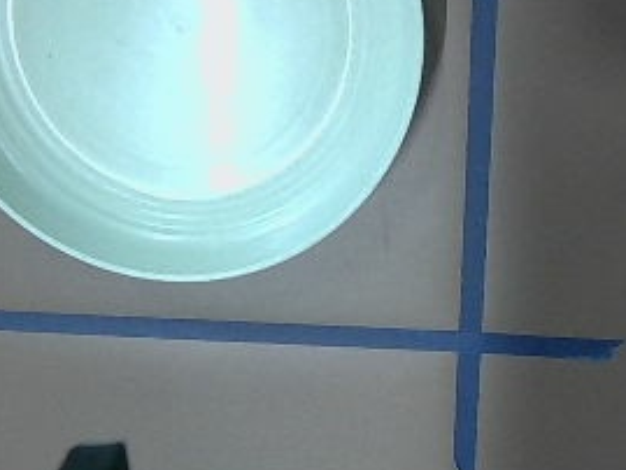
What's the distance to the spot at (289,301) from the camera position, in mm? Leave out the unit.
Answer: 470
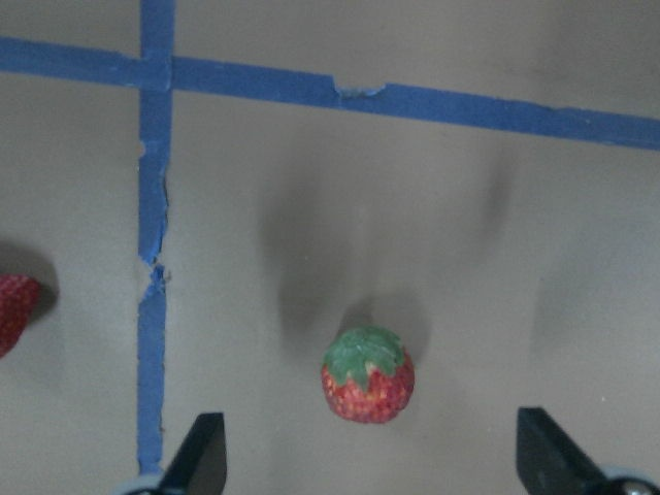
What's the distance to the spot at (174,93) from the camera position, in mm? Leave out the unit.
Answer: 148
